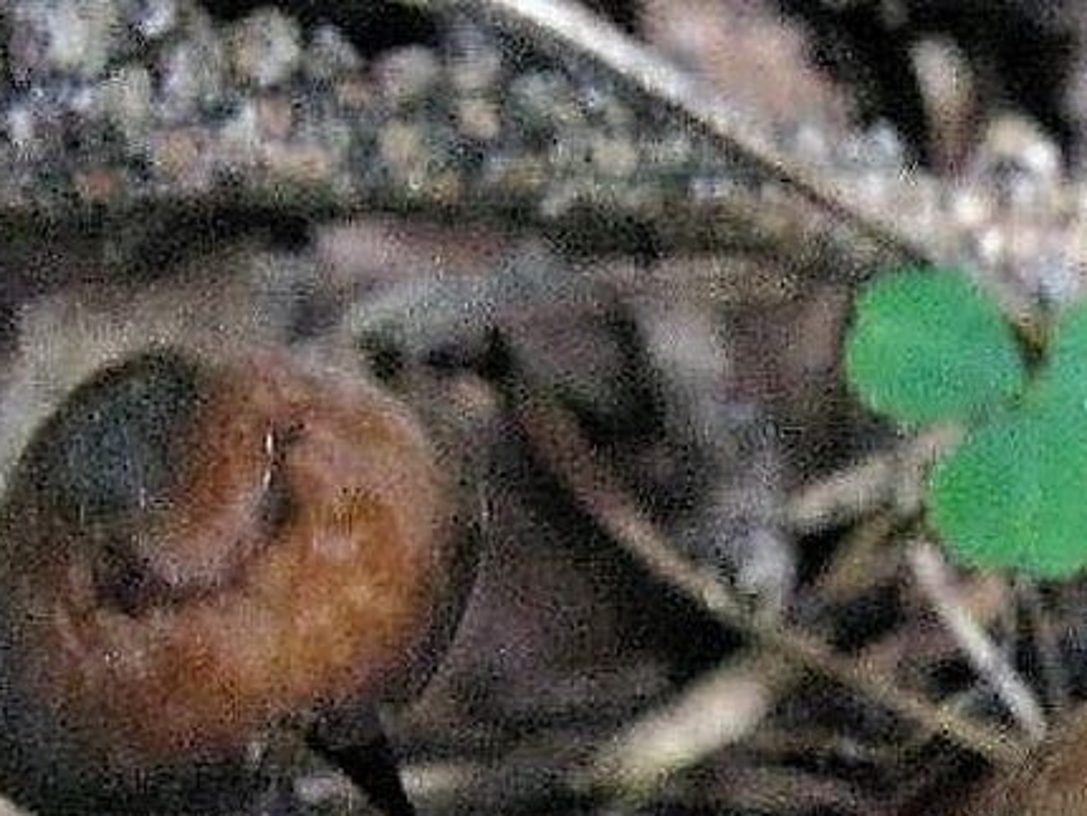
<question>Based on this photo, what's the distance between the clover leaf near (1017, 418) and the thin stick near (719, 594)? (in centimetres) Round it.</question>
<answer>2 cm</answer>
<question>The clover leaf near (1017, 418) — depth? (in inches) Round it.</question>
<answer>8 in</answer>
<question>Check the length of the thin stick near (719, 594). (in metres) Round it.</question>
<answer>0.03 m</answer>
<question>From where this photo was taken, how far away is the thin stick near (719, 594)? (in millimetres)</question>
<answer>195 mm</answer>
